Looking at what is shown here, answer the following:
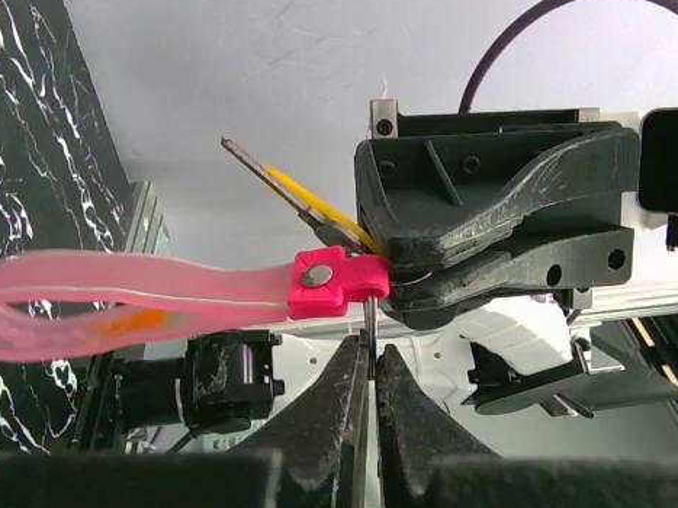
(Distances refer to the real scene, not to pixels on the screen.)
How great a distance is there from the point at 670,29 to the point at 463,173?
58.4 centimetres

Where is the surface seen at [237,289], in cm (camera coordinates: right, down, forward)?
(-2.2, 0.8, 12.9)

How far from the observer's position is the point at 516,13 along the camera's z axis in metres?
0.601

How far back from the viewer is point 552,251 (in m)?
0.186

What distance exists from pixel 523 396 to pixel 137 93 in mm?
501

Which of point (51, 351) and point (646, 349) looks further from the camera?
point (646, 349)

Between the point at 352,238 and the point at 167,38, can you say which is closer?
the point at 352,238

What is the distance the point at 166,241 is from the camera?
76.3cm

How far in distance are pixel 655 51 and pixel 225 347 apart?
0.580m

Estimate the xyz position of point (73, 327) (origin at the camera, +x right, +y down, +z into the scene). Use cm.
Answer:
(-5.8, 1.6, 12.8)

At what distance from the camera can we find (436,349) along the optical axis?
54.5 cm

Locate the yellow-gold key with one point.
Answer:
[304, 198]

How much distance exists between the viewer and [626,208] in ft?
0.705

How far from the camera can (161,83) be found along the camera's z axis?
2.022ft

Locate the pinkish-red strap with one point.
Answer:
(113,304)

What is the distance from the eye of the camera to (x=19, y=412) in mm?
371

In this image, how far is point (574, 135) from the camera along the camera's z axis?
0.199 metres

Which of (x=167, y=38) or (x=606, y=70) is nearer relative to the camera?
(x=167, y=38)

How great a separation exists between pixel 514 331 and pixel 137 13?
0.461 m
